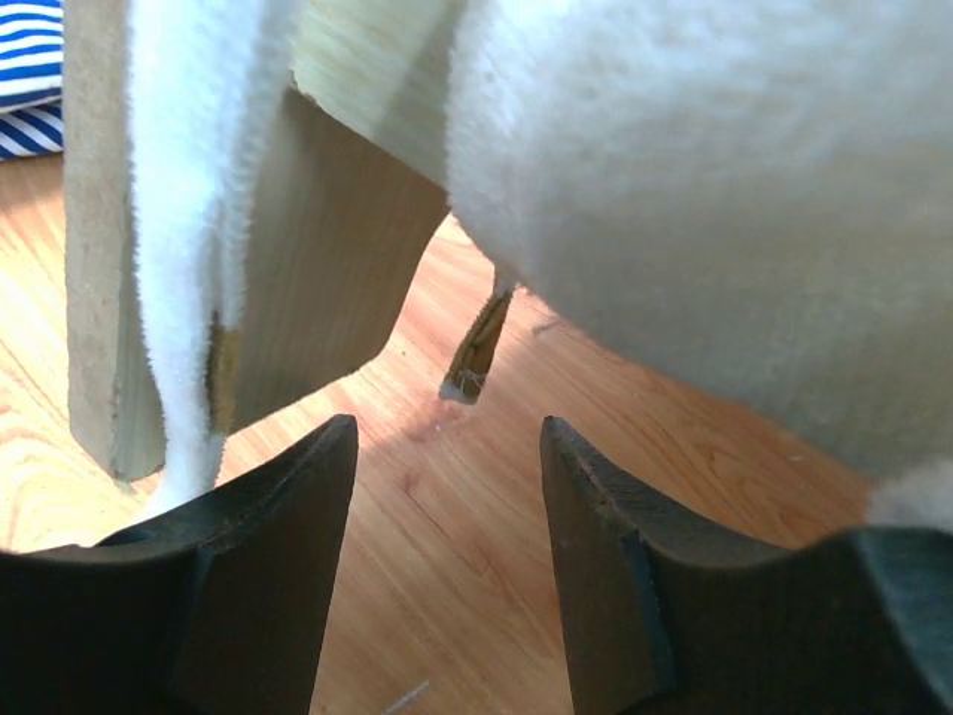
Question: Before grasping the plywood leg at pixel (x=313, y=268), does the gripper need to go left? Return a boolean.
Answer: True

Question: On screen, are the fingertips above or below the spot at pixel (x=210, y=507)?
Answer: Above

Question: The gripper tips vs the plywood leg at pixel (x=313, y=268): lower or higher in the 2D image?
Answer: Lower

